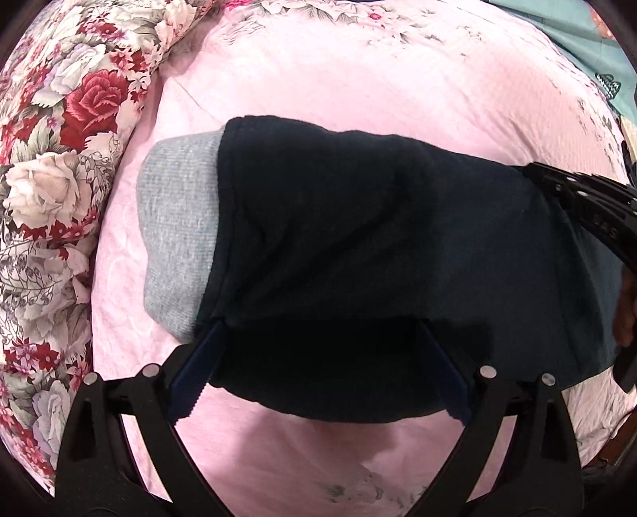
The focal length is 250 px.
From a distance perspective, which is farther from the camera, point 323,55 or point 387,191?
point 323,55

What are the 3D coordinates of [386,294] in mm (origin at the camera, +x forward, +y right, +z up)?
(109, 31, -19)

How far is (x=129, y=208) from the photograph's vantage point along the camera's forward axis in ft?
0.469

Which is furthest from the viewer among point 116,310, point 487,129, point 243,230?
point 487,129

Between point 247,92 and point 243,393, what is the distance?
0.682ft

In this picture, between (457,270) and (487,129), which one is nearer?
(457,270)

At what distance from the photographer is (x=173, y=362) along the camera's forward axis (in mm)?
71

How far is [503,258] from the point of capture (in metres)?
0.109

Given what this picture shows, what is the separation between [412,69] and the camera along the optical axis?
168 millimetres

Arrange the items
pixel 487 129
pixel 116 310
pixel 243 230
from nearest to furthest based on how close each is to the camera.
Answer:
pixel 243 230 < pixel 116 310 < pixel 487 129

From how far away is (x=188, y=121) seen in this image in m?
0.155

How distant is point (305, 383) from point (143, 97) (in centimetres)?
26.7

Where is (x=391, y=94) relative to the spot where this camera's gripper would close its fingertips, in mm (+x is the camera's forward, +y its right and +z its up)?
(30, 58, 162)

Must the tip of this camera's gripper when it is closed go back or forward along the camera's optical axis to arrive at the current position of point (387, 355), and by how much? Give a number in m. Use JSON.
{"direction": "back", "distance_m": 0.024}

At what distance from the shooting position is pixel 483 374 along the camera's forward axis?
6.1 cm

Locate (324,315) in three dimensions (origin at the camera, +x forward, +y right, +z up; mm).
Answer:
(108, 3, -28)

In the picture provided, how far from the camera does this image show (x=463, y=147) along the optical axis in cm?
15.2

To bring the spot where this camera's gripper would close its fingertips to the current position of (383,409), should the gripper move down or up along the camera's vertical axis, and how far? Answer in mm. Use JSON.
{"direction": "down", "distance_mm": 42}

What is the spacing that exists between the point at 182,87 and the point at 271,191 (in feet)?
0.596

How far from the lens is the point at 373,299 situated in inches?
4.30

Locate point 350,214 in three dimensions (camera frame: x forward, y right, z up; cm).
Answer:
(10.7, 1.4, 1.7)

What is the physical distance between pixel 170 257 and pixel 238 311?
39 millimetres

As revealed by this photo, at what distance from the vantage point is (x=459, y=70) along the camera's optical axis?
171mm

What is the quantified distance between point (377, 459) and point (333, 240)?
0.132m

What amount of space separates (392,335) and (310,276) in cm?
4.8

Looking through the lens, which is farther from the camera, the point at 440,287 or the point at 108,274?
the point at 108,274

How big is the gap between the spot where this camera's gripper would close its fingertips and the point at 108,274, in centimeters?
15.6
